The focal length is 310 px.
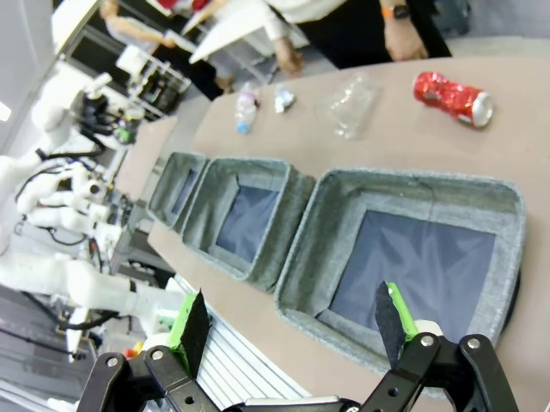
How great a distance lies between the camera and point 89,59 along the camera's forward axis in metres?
4.498

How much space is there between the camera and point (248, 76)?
315.8cm

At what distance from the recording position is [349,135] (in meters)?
0.561

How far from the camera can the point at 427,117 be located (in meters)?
0.450

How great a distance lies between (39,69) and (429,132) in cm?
576.8

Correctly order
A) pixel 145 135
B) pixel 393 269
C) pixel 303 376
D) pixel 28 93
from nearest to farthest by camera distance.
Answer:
pixel 393 269, pixel 303 376, pixel 145 135, pixel 28 93

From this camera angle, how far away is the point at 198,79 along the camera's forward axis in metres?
2.987

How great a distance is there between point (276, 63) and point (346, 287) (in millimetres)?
2727

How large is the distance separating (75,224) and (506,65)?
7.078ft

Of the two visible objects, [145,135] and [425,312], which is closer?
[425,312]

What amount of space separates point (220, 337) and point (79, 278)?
1.450ft

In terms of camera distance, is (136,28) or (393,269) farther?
(136,28)

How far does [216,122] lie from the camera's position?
3.407 feet

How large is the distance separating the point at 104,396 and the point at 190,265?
2.471 feet

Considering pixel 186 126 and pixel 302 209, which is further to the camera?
pixel 186 126

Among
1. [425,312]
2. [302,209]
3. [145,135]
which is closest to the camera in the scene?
[425,312]

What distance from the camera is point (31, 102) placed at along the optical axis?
13.318 ft

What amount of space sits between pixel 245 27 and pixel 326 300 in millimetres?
1917

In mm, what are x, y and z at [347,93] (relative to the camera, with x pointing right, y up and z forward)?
(153, 246, 606)

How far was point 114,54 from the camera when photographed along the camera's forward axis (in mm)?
4734

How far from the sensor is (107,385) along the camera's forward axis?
0.076 meters

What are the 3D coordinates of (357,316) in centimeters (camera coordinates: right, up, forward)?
(11.5, -14.2, 40.9)

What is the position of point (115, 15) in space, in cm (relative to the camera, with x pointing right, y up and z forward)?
(-148.5, 186.0, 228.1)
